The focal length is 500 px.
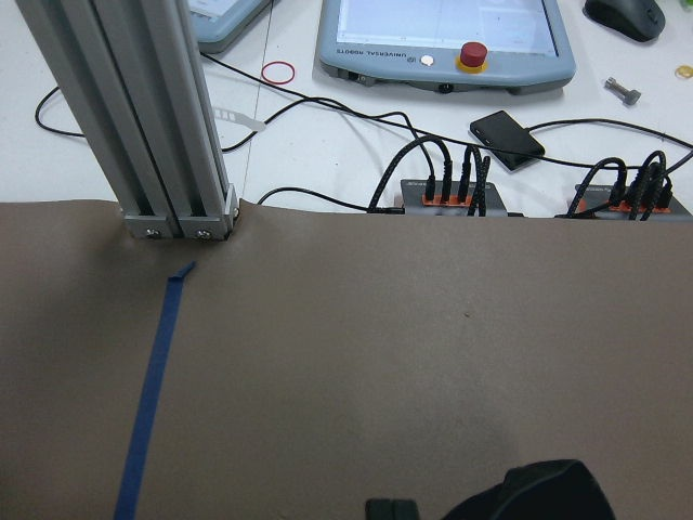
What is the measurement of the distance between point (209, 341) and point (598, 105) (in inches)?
21.54

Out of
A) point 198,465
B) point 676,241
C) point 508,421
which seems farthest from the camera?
point 676,241

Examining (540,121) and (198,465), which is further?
(540,121)

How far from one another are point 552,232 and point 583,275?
0.04 m

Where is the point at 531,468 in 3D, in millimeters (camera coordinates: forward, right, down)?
(203, 74, 85)

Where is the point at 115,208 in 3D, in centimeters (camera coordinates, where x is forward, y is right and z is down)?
(34.5, -16.0, -3.4)

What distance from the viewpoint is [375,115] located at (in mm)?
572

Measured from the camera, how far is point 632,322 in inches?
12.56

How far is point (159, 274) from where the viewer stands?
31.9 cm

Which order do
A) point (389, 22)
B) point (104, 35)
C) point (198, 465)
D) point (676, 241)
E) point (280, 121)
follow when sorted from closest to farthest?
point (104, 35), point (198, 465), point (676, 241), point (280, 121), point (389, 22)

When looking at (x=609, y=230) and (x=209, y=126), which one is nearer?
(x=209, y=126)

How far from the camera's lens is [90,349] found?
289 mm

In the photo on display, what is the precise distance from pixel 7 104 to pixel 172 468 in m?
0.48

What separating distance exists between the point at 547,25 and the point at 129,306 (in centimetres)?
60.6

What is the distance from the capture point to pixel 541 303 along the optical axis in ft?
1.06

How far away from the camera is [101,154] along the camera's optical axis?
27.4cm

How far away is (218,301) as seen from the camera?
0.31 meters

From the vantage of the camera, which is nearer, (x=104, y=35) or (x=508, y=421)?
(x=104, y=35)

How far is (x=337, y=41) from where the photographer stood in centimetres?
59.6

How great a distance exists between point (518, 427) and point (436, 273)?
0.10 m

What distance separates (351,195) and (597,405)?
0.30 metres

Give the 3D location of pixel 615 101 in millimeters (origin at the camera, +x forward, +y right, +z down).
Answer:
(613, 328, -193)

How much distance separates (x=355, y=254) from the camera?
336 millimetres
